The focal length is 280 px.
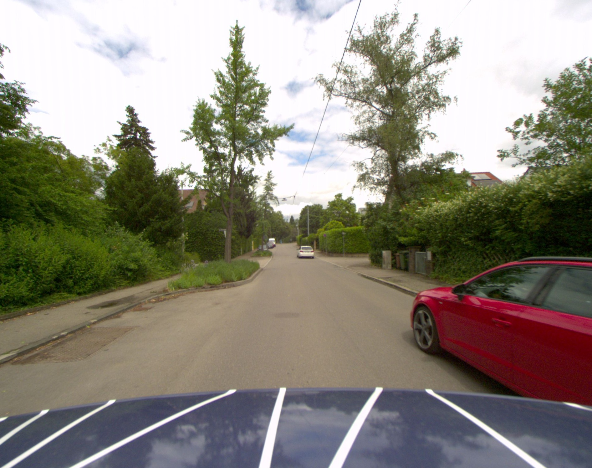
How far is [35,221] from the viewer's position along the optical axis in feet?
33.5

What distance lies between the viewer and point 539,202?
6797 millimetres

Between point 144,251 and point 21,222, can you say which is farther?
point 144,251

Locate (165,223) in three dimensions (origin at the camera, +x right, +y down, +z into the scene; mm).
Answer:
(-7495, -586, 16004)

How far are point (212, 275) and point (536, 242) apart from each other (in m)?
9.61

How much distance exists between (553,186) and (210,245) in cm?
2973

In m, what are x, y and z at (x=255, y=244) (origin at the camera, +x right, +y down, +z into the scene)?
(-9.10, 2.48, 61.50)

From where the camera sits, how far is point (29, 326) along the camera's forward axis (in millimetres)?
5670

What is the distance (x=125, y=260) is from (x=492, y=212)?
12557mm

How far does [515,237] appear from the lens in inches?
307

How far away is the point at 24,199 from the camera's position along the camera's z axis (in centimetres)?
986

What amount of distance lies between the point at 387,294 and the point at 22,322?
31.2 ft

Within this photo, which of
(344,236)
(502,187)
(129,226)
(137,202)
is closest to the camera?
(502,187)

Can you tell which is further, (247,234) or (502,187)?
(247,234)

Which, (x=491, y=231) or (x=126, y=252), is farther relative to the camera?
(x=126, y=252)

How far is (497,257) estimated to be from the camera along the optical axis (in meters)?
8.90

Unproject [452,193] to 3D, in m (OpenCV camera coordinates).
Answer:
(6.80, -1.74, 12.86)

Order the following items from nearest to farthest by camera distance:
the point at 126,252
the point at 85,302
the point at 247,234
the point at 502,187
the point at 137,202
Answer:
the point at 85,302, the point at 502,187, the point at 126,252, the point at 137,202, the point at 247,234

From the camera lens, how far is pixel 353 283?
11.6 meters

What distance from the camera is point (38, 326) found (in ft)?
18.8

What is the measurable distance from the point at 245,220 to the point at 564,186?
3441cm

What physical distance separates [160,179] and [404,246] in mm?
14795

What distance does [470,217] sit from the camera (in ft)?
31.4
